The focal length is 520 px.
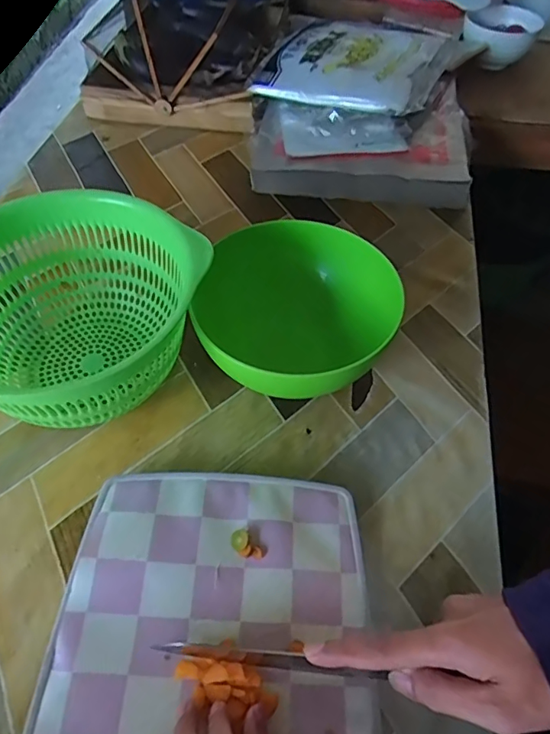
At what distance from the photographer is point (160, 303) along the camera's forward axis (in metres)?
0.508

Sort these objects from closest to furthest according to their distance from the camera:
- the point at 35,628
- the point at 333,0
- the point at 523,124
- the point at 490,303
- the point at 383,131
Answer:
1. the point at 35,628
2. the point at 383,131
3. the point at 523,124
4. the point at 333,0
5. the point at 490,303

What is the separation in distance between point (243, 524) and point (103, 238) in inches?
11.73

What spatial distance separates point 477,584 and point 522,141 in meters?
0.762

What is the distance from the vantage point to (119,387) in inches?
15.36

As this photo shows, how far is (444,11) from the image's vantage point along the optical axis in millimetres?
788

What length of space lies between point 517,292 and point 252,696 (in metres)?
1.302

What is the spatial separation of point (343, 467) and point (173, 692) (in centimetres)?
20.8

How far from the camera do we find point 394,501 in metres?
0.428

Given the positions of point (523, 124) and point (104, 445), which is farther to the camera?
point (523, 124)

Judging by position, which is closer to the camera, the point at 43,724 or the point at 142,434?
the point at 43,724

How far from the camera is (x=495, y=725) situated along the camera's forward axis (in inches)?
10.74

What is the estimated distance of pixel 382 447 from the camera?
45.6cm

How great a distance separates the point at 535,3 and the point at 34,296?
885 mm

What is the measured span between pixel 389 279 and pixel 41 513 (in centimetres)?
35.5

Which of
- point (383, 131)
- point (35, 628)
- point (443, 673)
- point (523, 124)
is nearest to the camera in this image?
point (443, 673)

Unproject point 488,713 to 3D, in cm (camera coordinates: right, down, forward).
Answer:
(11.4, 18.5, 27.5)

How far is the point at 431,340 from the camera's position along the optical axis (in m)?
0.530

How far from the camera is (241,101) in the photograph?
2.285ft

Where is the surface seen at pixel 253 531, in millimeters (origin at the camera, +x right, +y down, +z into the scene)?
(-17, 125, 393)

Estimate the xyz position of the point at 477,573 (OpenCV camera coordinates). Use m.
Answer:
(0.154, 0.156, 0.391)

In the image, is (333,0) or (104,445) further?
(333,0)

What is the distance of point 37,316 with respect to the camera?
0.514 m
